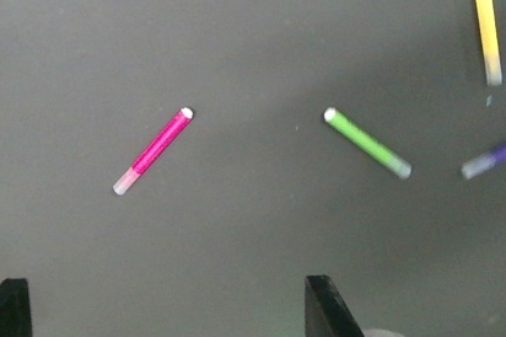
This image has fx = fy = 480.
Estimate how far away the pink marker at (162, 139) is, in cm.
59.1
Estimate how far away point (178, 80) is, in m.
0.536
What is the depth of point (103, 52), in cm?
52.3
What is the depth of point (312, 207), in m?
0.593
